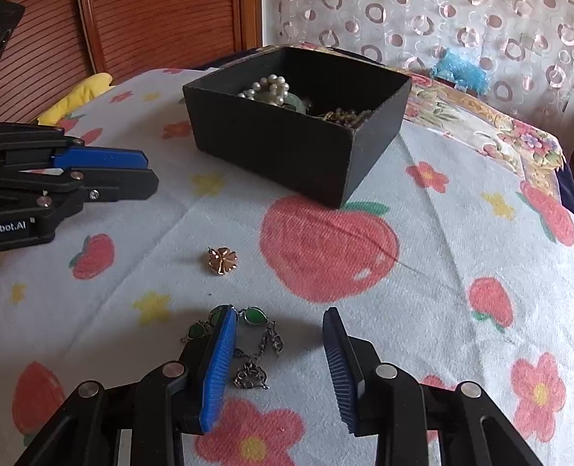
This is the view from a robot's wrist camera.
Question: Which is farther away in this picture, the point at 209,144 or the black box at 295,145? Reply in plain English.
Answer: The point at 209,144 is deeper.

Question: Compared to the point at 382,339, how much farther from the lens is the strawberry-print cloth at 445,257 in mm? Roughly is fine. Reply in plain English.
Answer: My estimate is 30 mm.

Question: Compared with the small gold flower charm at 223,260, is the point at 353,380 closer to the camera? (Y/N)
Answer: Y

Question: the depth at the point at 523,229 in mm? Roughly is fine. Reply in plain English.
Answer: Estimated at 168 mm.

